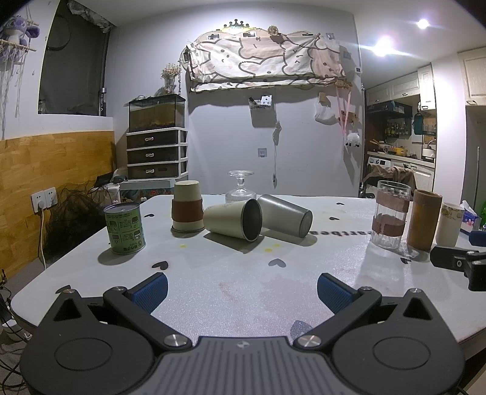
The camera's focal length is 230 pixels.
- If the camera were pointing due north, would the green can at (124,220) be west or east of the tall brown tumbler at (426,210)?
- west
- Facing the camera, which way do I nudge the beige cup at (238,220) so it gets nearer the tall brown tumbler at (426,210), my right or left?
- left
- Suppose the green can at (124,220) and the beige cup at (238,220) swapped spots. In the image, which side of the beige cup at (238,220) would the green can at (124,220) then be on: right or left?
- right
